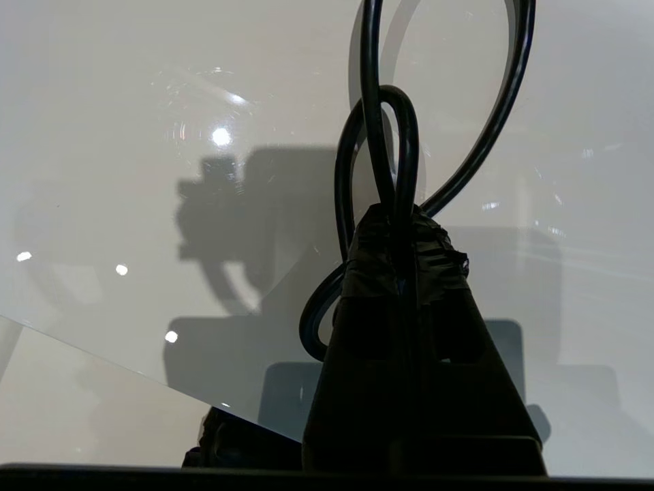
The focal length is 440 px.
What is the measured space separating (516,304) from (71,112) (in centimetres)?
14.5

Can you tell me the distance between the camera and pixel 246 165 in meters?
0.132

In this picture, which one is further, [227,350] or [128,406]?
[128,406]

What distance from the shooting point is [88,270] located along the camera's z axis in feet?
0.448

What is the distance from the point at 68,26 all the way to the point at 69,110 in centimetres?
2.4

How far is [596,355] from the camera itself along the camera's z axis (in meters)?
0.132

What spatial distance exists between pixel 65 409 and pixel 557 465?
10.57 inches

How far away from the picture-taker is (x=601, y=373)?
5.21 inches

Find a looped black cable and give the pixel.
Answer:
(382, 116)

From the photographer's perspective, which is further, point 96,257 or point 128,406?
point 128,406

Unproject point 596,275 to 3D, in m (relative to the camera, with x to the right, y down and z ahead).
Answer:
(0.084, 0.009, 0.130)

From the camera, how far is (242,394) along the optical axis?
137 mm

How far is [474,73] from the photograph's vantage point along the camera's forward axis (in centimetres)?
12.5

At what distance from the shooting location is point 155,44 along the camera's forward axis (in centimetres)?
13.1

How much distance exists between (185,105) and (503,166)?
96 millimetres

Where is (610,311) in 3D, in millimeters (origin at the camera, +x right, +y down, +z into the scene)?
(89, 21, 131)

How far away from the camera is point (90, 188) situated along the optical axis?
0.135 meters
